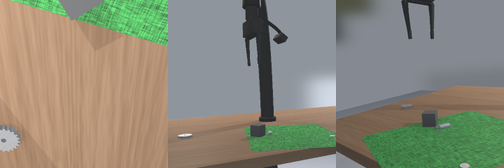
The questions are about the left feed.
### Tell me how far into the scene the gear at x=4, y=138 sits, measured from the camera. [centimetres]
roughly 47.7 centimetres

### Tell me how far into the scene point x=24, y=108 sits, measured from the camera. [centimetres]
roughly 45.6 centimetres

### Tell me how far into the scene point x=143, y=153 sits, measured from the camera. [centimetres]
roughly 52.6 centimetres

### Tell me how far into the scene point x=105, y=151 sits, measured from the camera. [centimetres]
roughly 51.9 centimetres

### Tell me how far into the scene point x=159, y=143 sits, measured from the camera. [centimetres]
roughly 51.3 centimetres

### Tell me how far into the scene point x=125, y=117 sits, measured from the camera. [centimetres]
roughly 47.6 centimetres

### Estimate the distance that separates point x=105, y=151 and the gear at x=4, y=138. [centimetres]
roughly 17.4 centimetres

